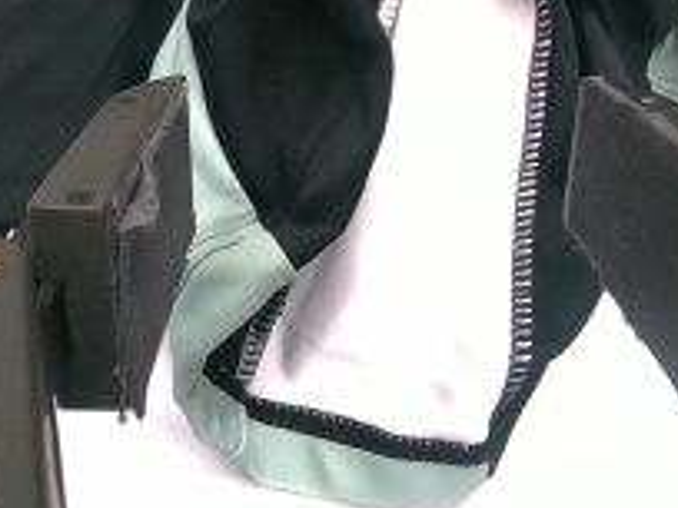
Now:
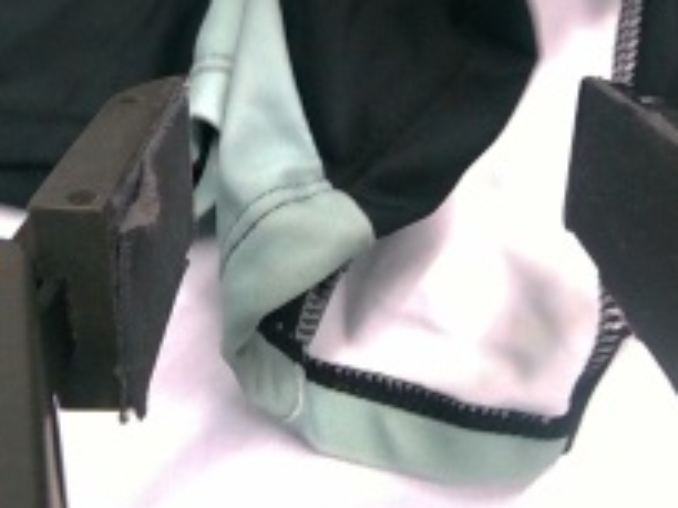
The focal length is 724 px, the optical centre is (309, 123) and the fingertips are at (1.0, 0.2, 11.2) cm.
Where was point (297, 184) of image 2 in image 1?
[226, 232]
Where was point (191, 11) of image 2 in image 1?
[137, 71]
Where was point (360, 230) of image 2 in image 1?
[281, 267]
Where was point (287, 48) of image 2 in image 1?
[207, 108]
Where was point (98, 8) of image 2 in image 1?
[51, 71]
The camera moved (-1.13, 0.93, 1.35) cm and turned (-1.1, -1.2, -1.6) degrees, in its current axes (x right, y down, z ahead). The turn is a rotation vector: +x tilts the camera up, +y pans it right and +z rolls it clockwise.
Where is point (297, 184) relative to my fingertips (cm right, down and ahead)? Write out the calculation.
In image 1: (226, 232)
Lens distortion: small
Without the rotation = (226, 232) rotated by (1.1, 1.2, 1.6) degrees = (239, 215)
Disparity in x = 239 - 297 = -58 px
Pixels from centre = 239 - 309 = -70 px
Depth = (focal length * move right - pixels from centre * move ahead) / disparity = (724 * (-1.13) - (-70) * 1.35) / (-58) = (-818.12 - (-94.5)) / (-58) = -723.62 / (-58) = 12.5 cm
Right of the camera = (x - centre x) * depth / focal length = (297 - 309) * 12.5 / 724 = -0.2 cm
Down from the camera = (y - centre y) * depth / focal length = (184 - 123) * 12.5 / 724 = 1.1 cm
From the fingertips = (right, down, depth) - fingertips = (-0.2, 1.1, 12.5) - (1.0, 0.2, 11.2) = (-1.2, 0.9, 1.3) cm
Between the fingers? maybe
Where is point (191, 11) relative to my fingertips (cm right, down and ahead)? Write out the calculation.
In image 1: (137, 71)
Lens distortion: small
Without the rotation = (137, 71) rotated by (1.1, 1.2, 1.6) degrees = (154, 53)
Disparity in y = 53 - 11 = 42 px
Pixels from centre = 53 - 123 = -70 px
Depth = (focal length * move down - pixels from centre * move ahead) / disparity = (724 * 0.93 - (-70) * 1.35) / 42 = (673.32 - (-94.5)) / 42 = 767.82 / 42 = 18.3 cm
Right of the camera = (x - centre x) * depth / focal length = (191 - 309) * 18.3 / 724 = -3.0 cm
Down from the camera = (y - centre y) * depth / focal length = (11 - 123) * 18.3 / 724 = -2.8 cm
From the fingertips = (right, down, depth) - fingertips = (-3.0, -2.8, 18.3) - (1.0, 0.2, 11.2) = (-4.0, -3.0, 7.1) cm
Between the fingers? no
